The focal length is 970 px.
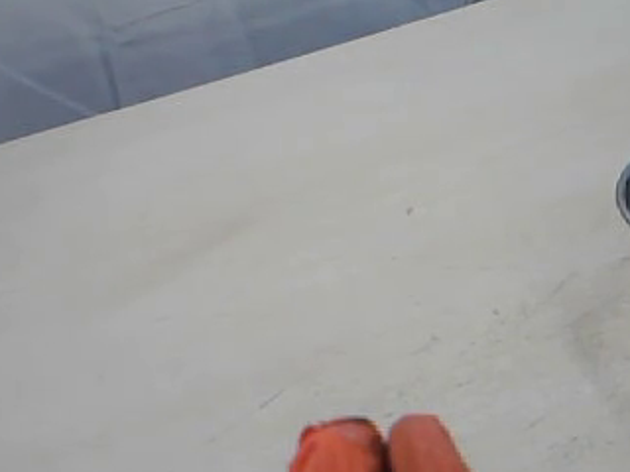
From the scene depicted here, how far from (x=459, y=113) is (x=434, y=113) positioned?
0.054 ft

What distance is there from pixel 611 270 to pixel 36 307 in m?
0.29

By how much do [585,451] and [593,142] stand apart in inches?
8.34

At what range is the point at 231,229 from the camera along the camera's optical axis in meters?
0.53

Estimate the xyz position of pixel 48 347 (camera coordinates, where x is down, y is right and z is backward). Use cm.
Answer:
(5.4, -13.0, -48.5)

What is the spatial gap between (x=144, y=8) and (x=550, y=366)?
0.47m

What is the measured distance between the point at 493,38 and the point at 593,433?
36.0 cm

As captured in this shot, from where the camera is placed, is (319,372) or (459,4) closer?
(319,372)

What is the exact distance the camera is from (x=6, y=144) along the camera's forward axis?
0.71 metres

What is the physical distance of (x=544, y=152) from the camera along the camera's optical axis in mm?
508

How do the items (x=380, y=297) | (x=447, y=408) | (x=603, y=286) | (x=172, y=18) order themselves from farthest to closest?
(x=172, y=18) → (x=380, y=297) → (x=603, y=286) → (x=447, y=408)

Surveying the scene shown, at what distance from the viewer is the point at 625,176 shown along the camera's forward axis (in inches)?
14.06

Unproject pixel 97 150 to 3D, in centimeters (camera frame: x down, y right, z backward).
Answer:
(-5.7, -14.4, -65.7)

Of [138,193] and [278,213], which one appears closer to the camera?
[278,213]

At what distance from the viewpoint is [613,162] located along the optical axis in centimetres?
48.3

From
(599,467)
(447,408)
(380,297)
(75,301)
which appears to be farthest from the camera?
(75,301)

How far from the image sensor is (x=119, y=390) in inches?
17.34

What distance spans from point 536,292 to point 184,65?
423 mm

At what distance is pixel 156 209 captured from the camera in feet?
1.87

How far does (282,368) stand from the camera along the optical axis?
1.384 feet

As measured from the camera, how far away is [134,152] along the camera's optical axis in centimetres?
63.9

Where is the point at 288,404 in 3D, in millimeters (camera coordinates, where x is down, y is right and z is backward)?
(70, -11, -402)

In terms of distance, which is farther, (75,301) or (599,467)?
(75,301)
